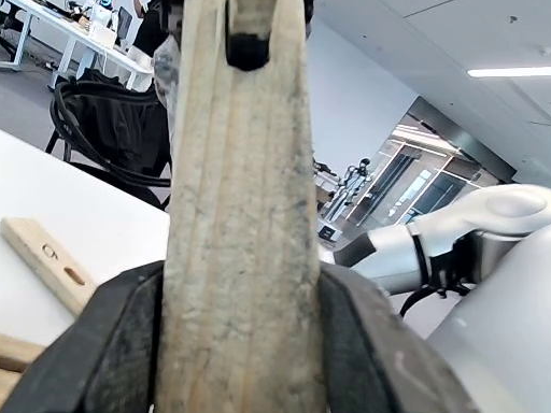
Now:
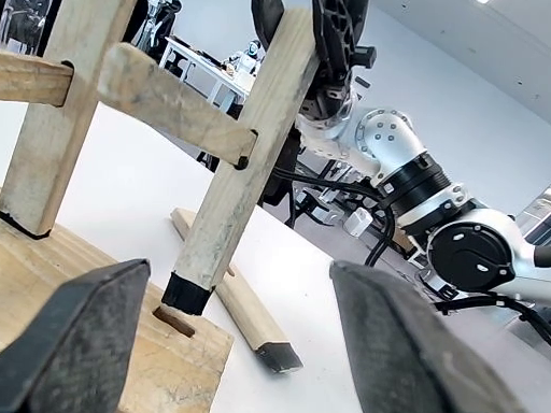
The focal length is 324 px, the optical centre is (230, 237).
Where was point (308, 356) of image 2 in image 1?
hidden
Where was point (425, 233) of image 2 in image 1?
moved
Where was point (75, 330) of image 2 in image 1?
on the gripper
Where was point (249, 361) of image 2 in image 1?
hidden
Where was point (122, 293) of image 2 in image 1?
on the gripper
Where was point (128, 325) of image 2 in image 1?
on the gripper
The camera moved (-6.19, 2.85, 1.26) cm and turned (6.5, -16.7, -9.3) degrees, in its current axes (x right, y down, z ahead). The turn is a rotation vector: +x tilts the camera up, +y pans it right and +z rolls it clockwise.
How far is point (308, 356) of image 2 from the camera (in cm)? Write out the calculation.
Match in image 1: hidden, so can't triangulate
Depth by eye ≈ 36.4 cm
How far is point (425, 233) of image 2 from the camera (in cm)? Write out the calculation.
Match in image 1: it moved, so can't triangulate
Depth by eye ≈ 32.1 cm
